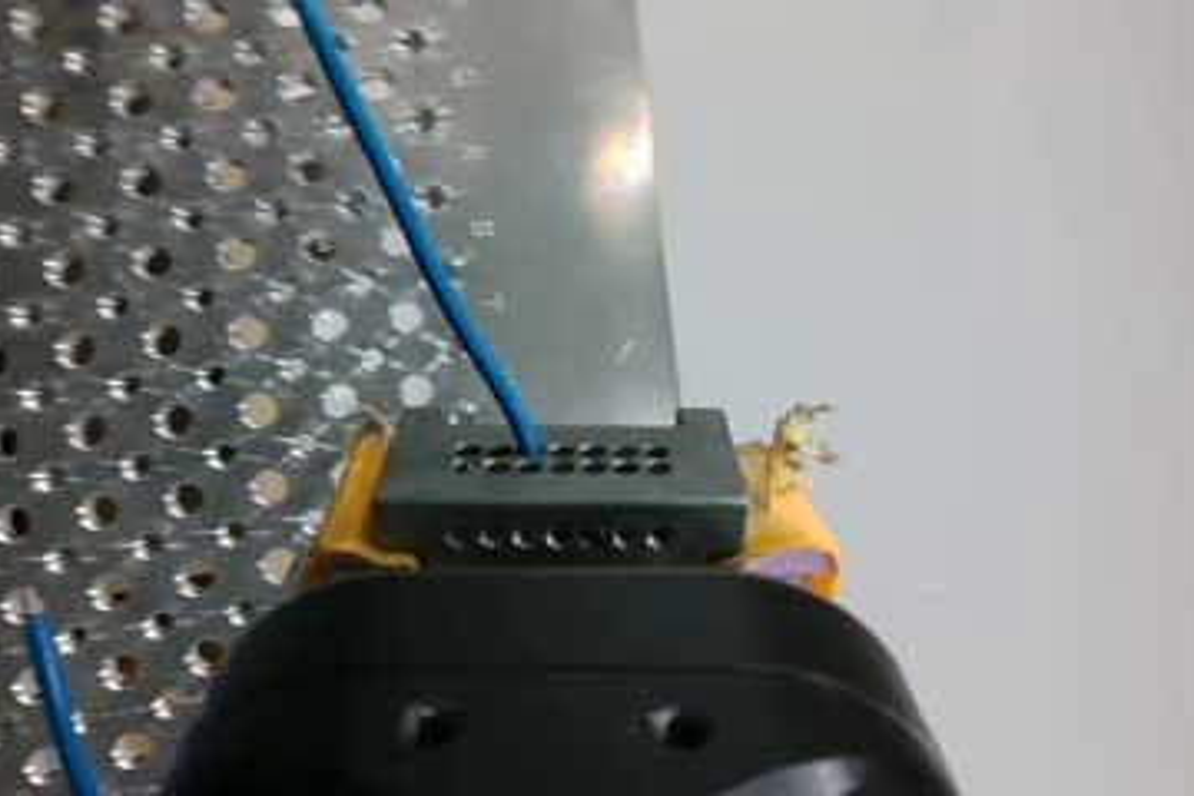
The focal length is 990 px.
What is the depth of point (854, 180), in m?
0.289
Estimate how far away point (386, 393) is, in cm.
26.1
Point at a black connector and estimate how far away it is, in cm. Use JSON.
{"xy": [555, 475], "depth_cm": 11.7}
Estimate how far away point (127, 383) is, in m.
0.249
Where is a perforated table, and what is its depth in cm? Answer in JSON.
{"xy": [61, 300], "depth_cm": 24.5}
